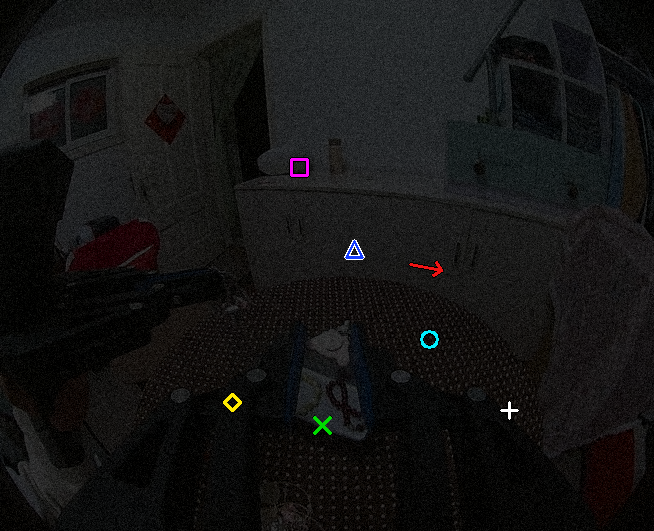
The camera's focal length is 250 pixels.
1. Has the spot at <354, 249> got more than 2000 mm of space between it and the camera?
no
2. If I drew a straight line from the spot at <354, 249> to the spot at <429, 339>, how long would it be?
749 mm
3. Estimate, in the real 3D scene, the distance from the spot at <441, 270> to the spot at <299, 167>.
975 mm
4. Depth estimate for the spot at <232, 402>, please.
61 mm
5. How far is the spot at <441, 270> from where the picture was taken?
919 mm
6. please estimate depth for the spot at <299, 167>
1391 mm
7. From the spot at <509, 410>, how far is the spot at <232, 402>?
327 mm
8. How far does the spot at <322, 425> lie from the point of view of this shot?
186 mm
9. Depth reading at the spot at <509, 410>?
213 mm
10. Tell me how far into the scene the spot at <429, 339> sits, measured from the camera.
348 mm
